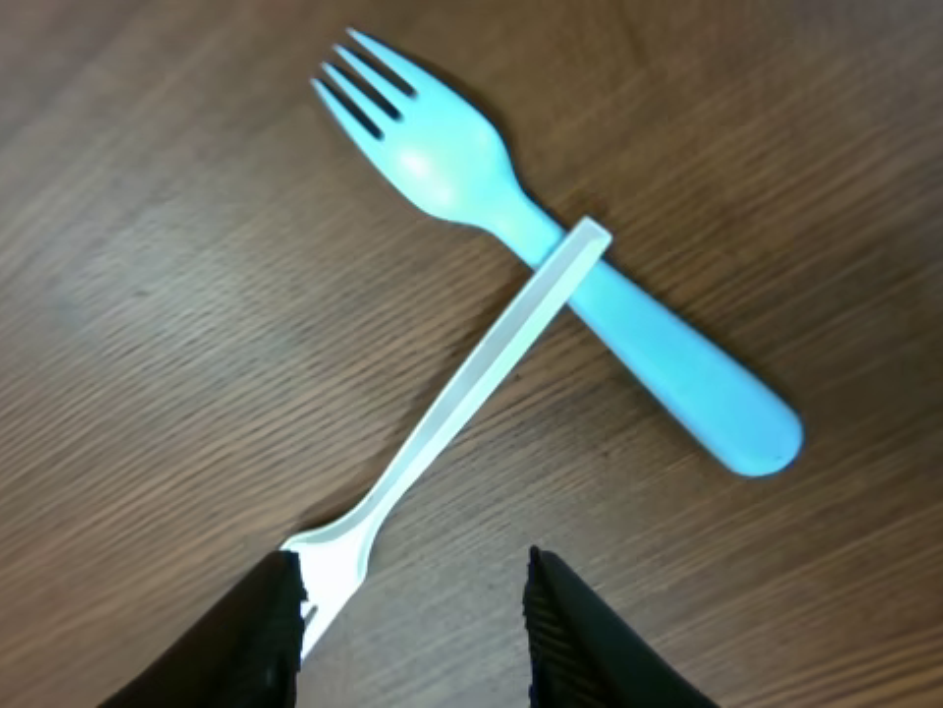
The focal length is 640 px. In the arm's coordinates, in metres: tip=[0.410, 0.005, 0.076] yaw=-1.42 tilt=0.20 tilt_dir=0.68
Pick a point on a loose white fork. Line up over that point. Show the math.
Loose white fork: at (464, 384)
Spot straight below the gripper: (446, 391)
Gap right in the image ≈ 0.005 m
Gap up in the image ≈ 0.002 m
Image right, in the arm's axes = (cos(yaw), sin(yaw)) = (cos(-1.42), sin(-1.42)) = (0.150, -0.989)
Image up, in the arm's axes = (-sin(yaw), cos(yaw)) = (0.989, 0.150)
Move = gap right × image right + gap up × image up = 0.005 × (0.150, -0.989) + 0.002 × (0.989, 0.150) = (0.003, -0.005) m
Goal = tip + move = (0.410, 0.005) + (0.003, -0.005) = (0.413, 0.000) m
Distance to move = √(0.003² + (-0.005)²) = 0.006 m
Lined up already (within 0.02 m)? 0.006 < 0.02, so yes
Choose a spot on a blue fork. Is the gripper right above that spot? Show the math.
Blue fork: at (637, 329)
Spot straight below the gripper: (446, 391)
Gap right in the image ≈ 0.050 m
Gap up in the image ≈ 0.020 m
Image right, in the arm's axes = (cos(yaw), sin(yaw)) = (cos(-1.42), sin(-1.42)) = (0.150, -0.989)
Image up, in the arm's axes = (-sin(yaw), cos(yaw)) = (0.989, 0.150)
Move = gap right × image right + gap up × image up = 0.050 × (0.150, -0.989) + 0.020 × (0.989, 0.150) = (0.027, -0.046) m
Goal = tip + move = (0.410, 0.005) + (0.027, -0.046) = (0.437, -0.041) m
Distance to move = √(0.027² + (-0.046)²) = 0.053 m
Lined up (within 0.02 m)? 0.053 ≥ 0.02, so no
